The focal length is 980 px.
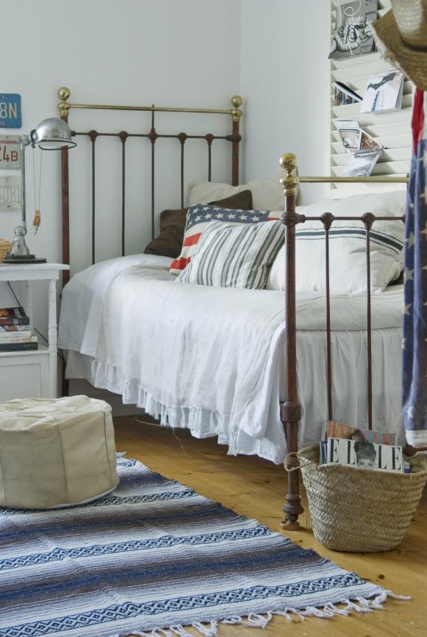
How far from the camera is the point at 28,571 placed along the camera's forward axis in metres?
2.44

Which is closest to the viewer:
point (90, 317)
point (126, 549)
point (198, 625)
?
point (198, 625)

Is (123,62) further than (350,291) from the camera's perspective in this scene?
Yes

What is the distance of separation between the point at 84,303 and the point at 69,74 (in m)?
1.05

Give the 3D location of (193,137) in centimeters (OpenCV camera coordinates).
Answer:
(-9, -85, 461)

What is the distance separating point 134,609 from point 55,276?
2027 millimetres

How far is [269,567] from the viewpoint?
2.43m

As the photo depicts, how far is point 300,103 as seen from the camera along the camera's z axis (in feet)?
14.0

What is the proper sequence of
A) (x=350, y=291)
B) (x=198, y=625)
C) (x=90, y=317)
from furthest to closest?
(x=90, y=317)
(x=350, y=291)
(x=198, y=625)

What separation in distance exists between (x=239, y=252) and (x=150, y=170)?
3.74 feet

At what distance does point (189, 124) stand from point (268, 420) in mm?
2209

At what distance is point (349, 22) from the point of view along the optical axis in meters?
3.84

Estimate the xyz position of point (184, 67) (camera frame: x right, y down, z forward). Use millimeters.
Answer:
(-138, -1173, 4551)

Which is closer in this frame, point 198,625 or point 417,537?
point 198,625

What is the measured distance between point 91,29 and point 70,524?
242 cm

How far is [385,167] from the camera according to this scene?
3.69m

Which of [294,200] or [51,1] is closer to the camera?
[294,200]

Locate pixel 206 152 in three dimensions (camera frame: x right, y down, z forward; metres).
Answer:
(-0.04, -0.79, 4.66)

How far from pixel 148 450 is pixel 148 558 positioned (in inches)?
49.8

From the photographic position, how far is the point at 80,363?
13.6 feet

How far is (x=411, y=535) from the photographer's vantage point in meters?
2.69

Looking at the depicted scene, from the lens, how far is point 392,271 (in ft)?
10.4

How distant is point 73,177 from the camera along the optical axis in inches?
172
